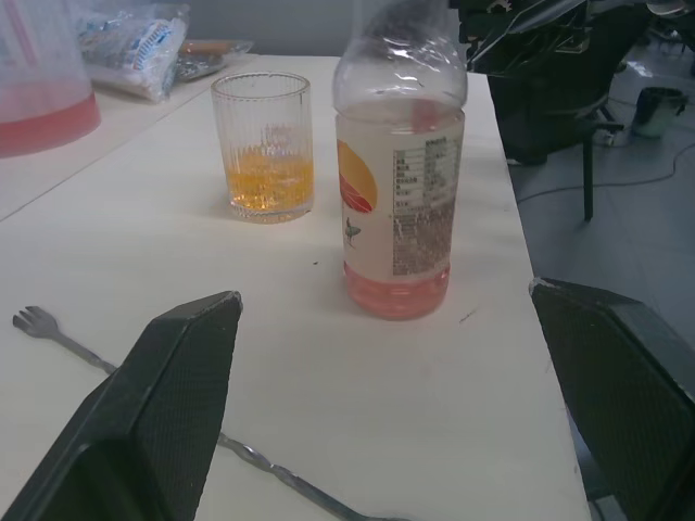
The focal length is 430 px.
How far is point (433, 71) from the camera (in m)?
0.19
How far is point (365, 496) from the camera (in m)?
0.17
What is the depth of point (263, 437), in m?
0.18
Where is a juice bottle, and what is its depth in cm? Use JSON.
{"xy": [399, 81], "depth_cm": 18.6}
